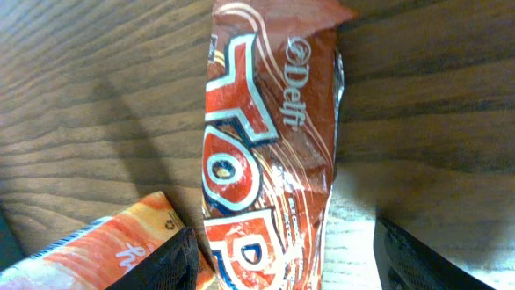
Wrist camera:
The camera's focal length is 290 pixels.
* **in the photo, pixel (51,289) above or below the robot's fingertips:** below
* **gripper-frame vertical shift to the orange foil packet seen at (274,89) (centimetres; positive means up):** 5
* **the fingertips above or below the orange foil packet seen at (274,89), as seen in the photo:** below
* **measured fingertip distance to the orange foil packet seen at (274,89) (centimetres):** 5
